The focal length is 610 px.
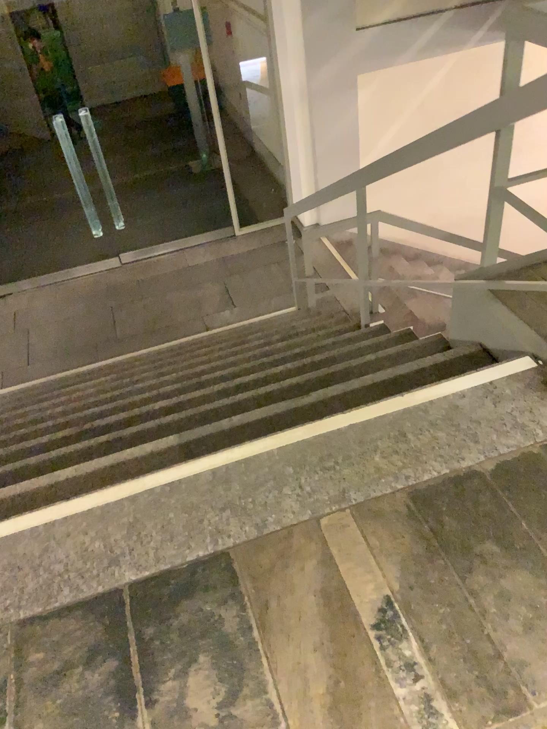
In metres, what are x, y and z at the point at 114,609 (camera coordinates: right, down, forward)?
(-0.38, 0.61, 1.46)

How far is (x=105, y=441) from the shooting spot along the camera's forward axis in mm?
2283

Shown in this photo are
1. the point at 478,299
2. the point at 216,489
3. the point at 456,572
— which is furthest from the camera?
the point at 478,299

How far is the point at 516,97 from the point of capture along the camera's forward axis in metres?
1.62

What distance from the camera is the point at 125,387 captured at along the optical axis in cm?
325

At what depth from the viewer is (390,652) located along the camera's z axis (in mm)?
1305

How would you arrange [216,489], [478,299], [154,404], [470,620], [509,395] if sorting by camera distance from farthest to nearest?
1. [154,404]
2. [478,299]
3. [509,395]
4. [216,489]
5. [470,620]

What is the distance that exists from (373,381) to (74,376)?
2524 mm

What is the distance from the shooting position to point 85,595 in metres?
1.49

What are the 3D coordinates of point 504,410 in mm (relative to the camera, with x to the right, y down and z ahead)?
(686, 158, 1789)

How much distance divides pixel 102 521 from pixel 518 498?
1.11 meters

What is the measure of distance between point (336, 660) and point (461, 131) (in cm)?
157

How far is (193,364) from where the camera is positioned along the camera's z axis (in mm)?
3406

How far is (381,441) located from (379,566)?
0.40 m

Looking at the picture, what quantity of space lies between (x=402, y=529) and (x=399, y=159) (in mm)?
1422

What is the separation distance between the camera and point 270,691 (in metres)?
1.28

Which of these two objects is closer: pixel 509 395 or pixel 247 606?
pixel 247 606

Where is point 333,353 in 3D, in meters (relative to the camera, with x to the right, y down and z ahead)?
(0.28, -0.02, 2.80)

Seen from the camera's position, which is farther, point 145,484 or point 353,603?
point 145,484

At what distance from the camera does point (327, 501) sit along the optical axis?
1620 mm

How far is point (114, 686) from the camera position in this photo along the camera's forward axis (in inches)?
52.1

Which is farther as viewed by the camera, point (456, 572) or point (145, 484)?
point (145, 484)

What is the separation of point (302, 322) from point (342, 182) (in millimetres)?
1372
